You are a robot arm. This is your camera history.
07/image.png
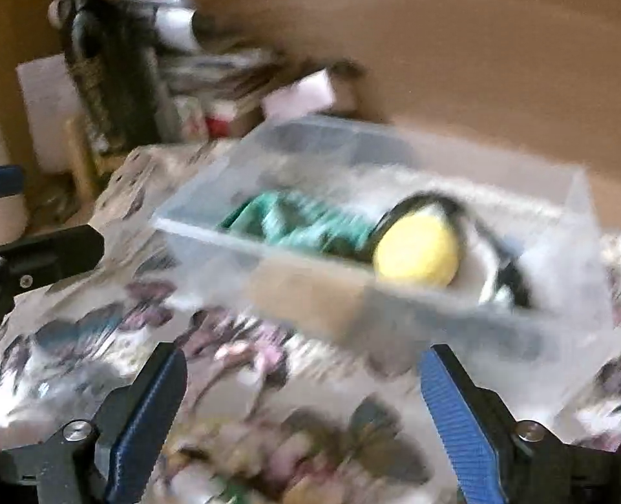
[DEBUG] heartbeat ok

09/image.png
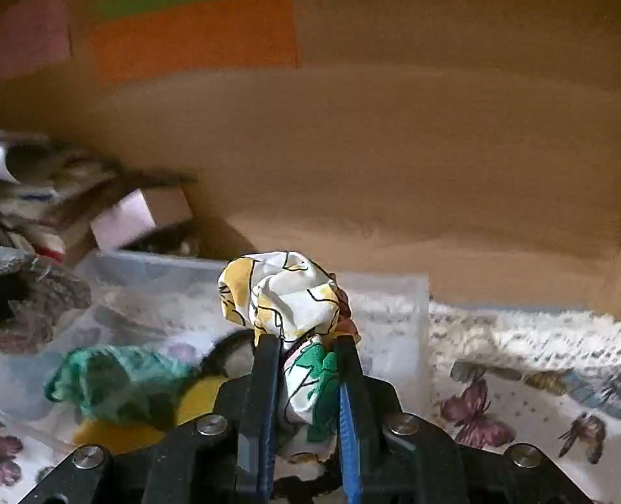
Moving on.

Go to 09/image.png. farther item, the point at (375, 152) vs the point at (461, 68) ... The point at (375, 152).
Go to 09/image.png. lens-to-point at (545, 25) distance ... 23.3 centimeters.
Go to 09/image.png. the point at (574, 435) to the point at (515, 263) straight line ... 19.0 centimeters.
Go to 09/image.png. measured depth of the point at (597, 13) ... 21.2 centimeters.
